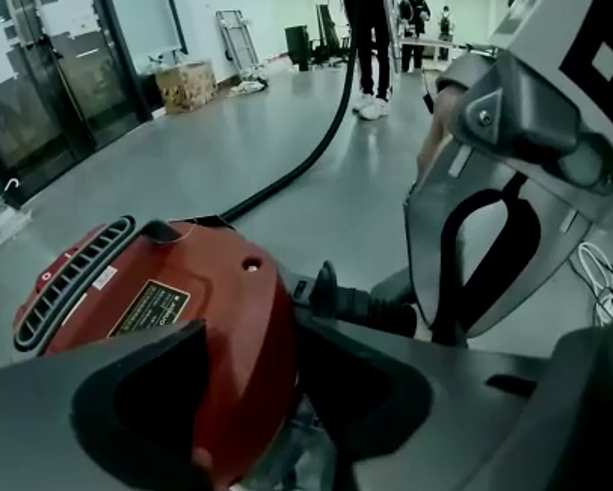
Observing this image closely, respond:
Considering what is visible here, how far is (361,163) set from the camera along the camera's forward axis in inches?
40.49

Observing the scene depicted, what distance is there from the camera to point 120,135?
5.253 ft

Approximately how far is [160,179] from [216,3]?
2815 millimetres

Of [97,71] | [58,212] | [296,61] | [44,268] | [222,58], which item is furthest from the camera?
[296,61]

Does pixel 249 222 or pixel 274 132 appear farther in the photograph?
pixel 274 132

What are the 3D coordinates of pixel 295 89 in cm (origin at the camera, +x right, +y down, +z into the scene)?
(-5.7, -168.0, 214.3)

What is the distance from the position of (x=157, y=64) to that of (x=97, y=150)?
1.248 metres

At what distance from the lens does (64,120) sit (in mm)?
1031

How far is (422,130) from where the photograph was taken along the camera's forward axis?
1.281m

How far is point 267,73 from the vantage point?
2.885 metres

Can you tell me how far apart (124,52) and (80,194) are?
1.606 meters

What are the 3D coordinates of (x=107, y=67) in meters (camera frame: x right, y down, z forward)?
(-1.777, -1.642, 1.190)

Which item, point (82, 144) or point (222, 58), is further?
point (222, 58)

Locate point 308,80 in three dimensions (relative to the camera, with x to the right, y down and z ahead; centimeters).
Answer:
(11.6, -203.7, 243.5)

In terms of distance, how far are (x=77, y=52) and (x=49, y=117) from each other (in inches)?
25.73

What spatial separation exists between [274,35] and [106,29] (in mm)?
3210

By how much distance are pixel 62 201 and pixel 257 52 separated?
359.9 cm

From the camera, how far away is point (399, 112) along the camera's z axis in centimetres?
150.7

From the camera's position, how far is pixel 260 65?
271.0 centimetres

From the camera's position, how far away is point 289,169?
100.9 cm

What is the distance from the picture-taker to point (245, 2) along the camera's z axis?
218.7 centimetres

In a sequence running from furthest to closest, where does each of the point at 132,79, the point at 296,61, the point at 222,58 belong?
the point at 296,61, the point at 222,58, the point at 132,79

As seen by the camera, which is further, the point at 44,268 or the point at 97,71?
the point at 97,71
